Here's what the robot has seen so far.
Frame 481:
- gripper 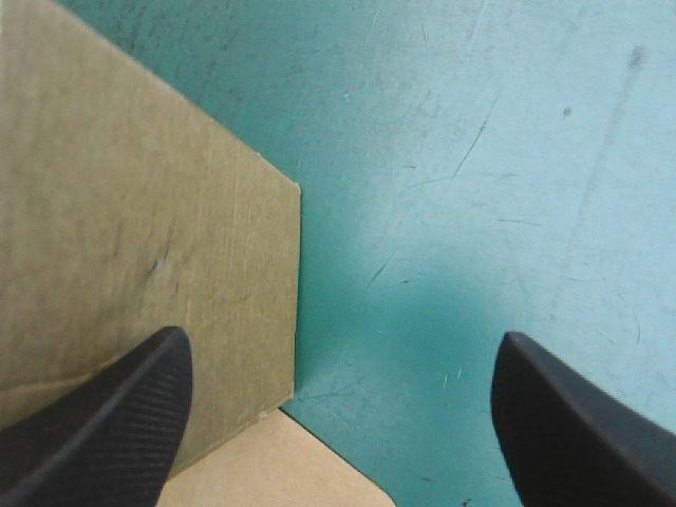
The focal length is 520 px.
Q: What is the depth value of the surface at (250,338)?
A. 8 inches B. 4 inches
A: A. 8 inches
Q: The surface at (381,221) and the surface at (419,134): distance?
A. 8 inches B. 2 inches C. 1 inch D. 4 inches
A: B. 2 inches
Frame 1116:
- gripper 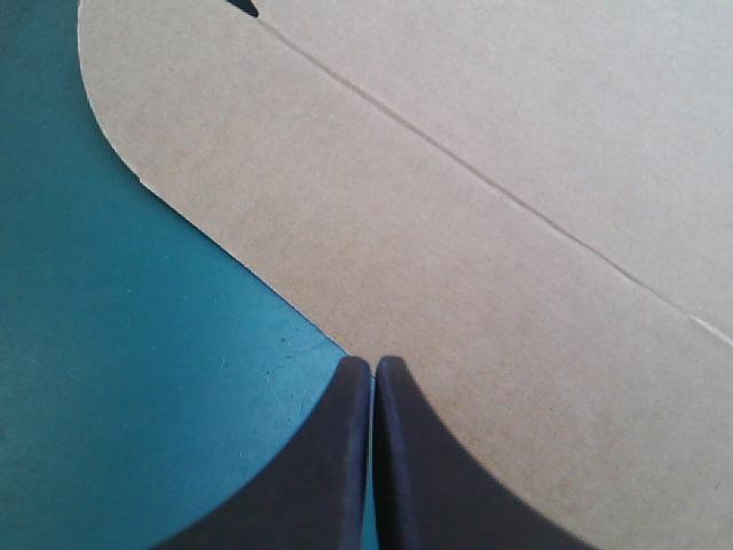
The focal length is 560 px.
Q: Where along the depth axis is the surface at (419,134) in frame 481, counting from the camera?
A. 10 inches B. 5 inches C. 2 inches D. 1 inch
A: A. 10 inches
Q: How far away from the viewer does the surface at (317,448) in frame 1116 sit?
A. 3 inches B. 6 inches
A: A. 3 inches
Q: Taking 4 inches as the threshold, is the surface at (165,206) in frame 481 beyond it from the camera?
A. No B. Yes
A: B. Yes
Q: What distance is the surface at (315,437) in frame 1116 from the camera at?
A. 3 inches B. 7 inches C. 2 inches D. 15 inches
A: A. 3 inches
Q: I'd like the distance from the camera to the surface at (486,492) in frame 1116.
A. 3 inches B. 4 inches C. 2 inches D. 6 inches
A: A. 3 inches
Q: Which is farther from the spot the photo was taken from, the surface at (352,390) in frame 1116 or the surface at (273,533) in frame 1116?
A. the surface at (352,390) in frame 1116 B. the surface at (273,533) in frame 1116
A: A. the surface at (352,390) in frame 1116
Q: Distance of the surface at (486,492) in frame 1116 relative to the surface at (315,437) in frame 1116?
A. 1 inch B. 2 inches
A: A. 1 inch
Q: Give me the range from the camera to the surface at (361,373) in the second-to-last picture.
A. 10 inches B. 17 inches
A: A. 10 inches
